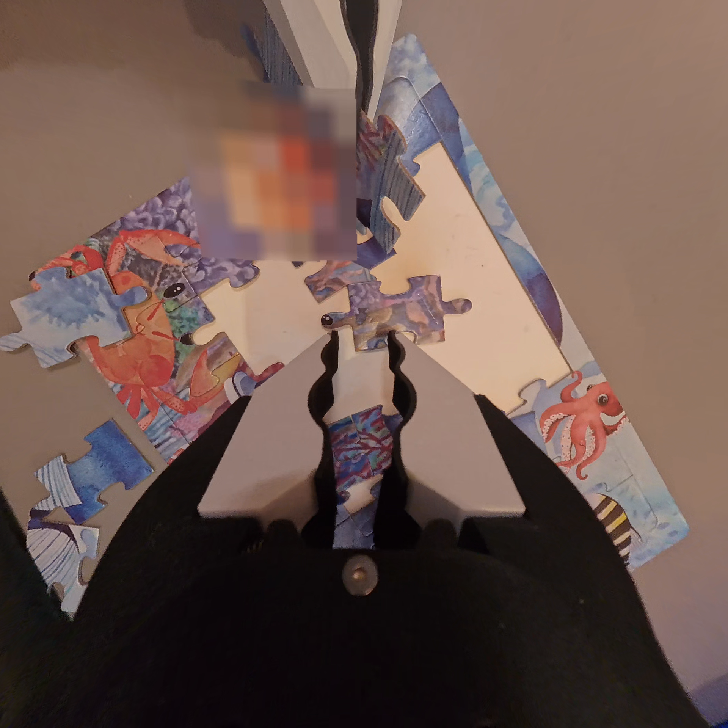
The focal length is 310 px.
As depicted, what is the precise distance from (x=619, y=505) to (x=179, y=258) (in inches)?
10.48

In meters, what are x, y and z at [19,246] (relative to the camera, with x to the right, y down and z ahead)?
(-0.163, -0.056, 0.144)

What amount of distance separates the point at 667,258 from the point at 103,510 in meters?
0.320

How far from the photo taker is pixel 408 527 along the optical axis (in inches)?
6.41

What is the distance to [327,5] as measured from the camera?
86mm

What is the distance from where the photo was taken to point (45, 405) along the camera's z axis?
0.151 m

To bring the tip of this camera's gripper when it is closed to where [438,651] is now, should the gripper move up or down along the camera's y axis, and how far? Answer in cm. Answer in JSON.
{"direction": "down", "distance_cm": 5.4}

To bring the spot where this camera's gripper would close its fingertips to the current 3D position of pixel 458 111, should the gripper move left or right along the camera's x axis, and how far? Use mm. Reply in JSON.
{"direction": "right", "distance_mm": 46}

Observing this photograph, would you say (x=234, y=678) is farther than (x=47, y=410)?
No

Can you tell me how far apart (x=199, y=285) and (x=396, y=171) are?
0.105m

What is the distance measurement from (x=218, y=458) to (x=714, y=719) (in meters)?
0.331

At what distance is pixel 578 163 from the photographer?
0.506ft

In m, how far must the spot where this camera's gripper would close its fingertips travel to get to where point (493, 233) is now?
0.083

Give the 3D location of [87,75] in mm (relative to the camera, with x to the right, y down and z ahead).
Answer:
(-127, -132, 140)

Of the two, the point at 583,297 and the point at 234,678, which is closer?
the point at 234,678

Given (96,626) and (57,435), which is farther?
(57,435)

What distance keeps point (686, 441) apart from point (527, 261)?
135 millimetres

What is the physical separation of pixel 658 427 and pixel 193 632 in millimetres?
223

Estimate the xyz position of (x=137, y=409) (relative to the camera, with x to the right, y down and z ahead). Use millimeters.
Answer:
(-113, 23, 153)

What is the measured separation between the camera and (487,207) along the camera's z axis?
0.154 meters

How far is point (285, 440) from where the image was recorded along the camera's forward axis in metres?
0.078

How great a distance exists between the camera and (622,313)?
162 mm

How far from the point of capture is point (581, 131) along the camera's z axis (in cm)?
15.3

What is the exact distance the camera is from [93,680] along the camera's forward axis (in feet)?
0.129

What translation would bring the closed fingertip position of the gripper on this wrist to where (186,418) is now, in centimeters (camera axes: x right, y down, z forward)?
(-9.0, 4.2, 0.2)
